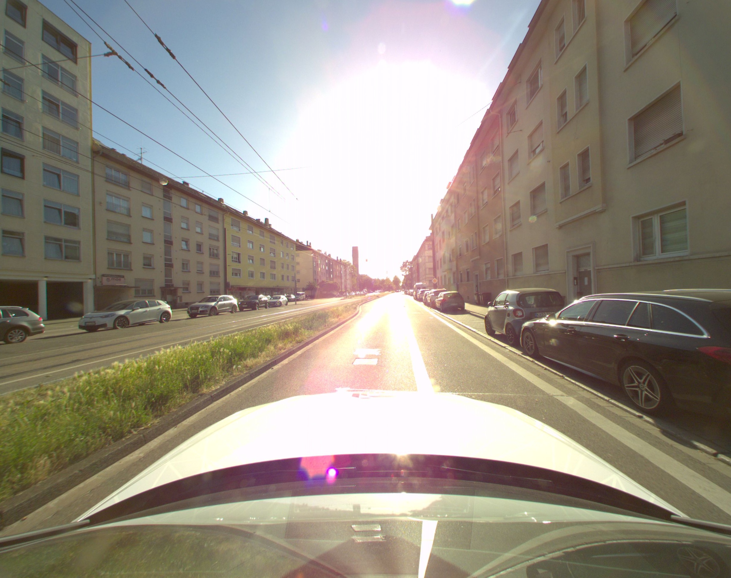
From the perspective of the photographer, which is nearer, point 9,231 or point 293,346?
point 293,346

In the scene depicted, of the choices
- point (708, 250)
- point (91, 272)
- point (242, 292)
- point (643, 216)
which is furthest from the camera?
point (242, 292)

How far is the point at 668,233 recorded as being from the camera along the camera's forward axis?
7.88 m

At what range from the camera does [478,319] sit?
13.8 metres

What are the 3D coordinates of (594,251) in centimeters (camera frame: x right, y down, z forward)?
(849, -135, 1037)

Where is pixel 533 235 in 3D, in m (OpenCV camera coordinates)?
(8.97, -2.84, 15.11)

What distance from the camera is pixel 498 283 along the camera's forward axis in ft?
67.8

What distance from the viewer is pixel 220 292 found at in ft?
140

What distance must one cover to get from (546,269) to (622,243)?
16.9 ft

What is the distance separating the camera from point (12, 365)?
6943 mm

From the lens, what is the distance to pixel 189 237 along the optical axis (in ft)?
120

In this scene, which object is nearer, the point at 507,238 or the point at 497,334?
the point at 497,334

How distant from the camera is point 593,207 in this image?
10285 millimetres

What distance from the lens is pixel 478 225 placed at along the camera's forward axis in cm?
2471

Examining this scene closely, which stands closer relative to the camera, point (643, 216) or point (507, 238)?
point (643, 216)

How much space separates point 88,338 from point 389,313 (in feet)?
47.4

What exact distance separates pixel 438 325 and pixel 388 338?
4.30 m

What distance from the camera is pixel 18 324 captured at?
10.6 meters

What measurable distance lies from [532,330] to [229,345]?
6.56m

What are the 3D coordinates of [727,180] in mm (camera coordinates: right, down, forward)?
(8083, -2389, 6192)

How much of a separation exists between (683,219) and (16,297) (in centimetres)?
4494

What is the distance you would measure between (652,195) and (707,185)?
1452mm

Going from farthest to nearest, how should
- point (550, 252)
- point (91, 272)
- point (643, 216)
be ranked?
point (91, 272)
point (550, 252)
point (643, 216)
